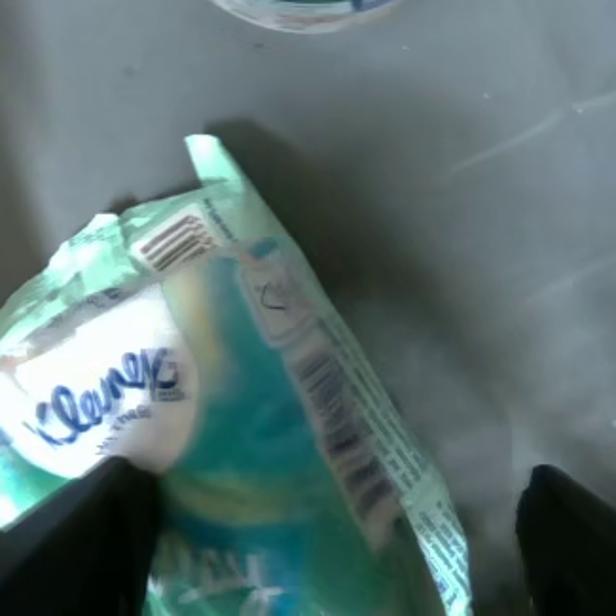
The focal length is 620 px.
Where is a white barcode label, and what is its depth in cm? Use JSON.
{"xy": [181, 239], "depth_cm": 10.8}
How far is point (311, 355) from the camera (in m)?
0.090
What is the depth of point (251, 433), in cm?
8.6
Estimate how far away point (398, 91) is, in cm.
13.8
